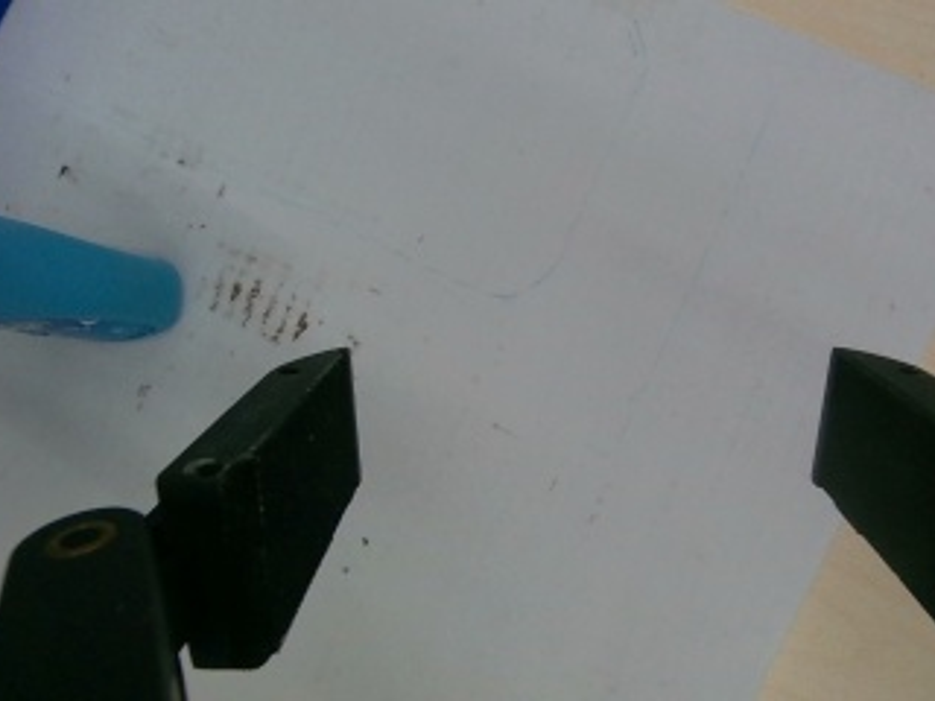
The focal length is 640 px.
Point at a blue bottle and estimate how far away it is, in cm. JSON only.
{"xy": [7, 273], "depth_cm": 25.5}
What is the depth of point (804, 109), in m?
0.343
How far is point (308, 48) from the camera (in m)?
0.369
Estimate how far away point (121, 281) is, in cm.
31.9
